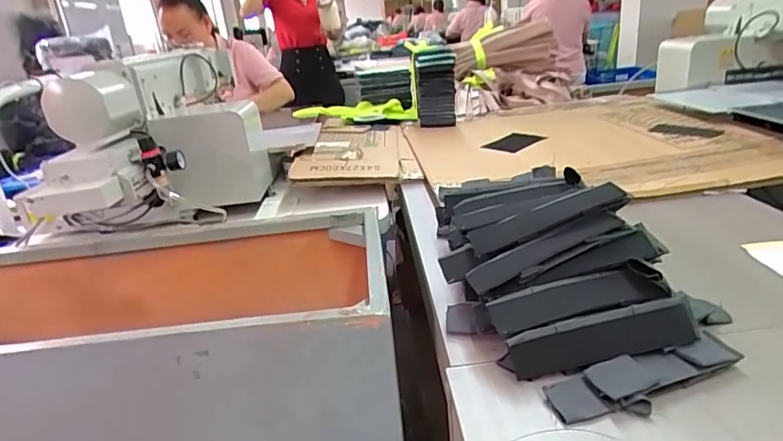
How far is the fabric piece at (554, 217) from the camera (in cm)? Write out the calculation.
Endpoints: (472, 245), (621, 188)
True size ≈ 19.2 cm
Size in the image = √((621 - 472)² + (245 - 188)²) = 160 px
Focal length ≈ 500 px
Depth = focal length · true size / size in the image = 500 · 19.2 / 160 = 60.0 cm
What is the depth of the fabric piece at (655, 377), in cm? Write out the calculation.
Endpoints: (555, 413), (739, 352)
True size ≈ 18.5 cm
Size in the image = √((739 - 555)² + (413 - 352)²) = 194 px
Depth = focal length · true size / size in the image = 500 · 18.5 / 194 = 47.7 cm
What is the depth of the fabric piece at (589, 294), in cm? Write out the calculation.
Endpoints: (489, 318), (662, 275)
True size ≈ 18.6 cm
Size in the image = √((662 - 489)² + (318 - 275)²) = 178 px
Depth = focal length · true size / size in the image = 500 · 18.6 / 178 = 52.2 cm
